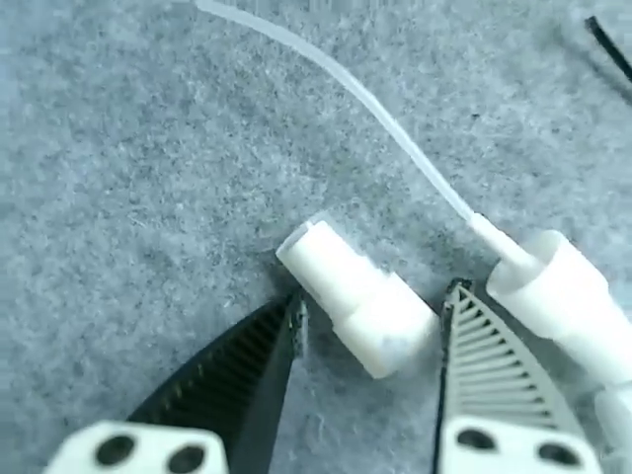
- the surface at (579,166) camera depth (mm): 121
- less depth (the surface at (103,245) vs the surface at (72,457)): surface at (72,457)
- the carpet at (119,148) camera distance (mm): 127
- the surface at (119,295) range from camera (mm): 128
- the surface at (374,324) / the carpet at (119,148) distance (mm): 86
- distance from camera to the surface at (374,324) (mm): 112
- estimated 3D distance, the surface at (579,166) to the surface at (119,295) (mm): 133
